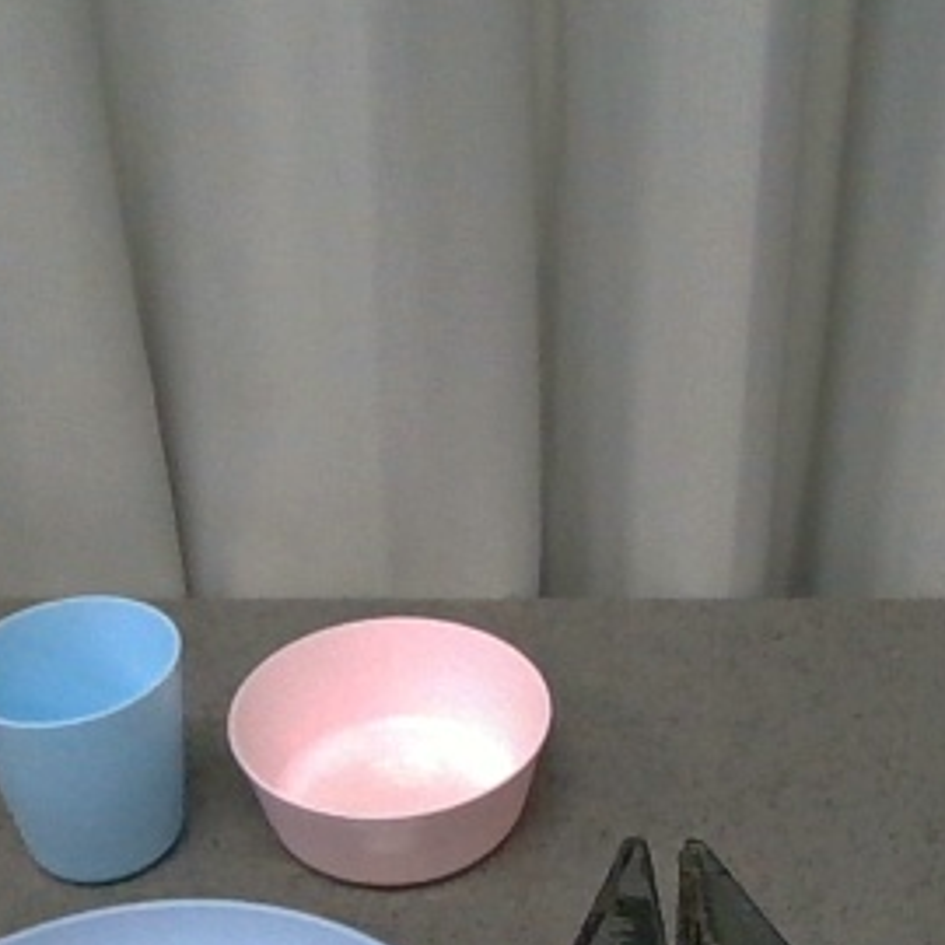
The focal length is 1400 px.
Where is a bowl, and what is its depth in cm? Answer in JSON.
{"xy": [390, 736], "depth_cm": 58.1}
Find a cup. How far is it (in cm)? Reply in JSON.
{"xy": [71, 687], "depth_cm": 53.1}
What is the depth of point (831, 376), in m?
0.658
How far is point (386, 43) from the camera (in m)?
0.539
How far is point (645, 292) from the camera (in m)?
0.613
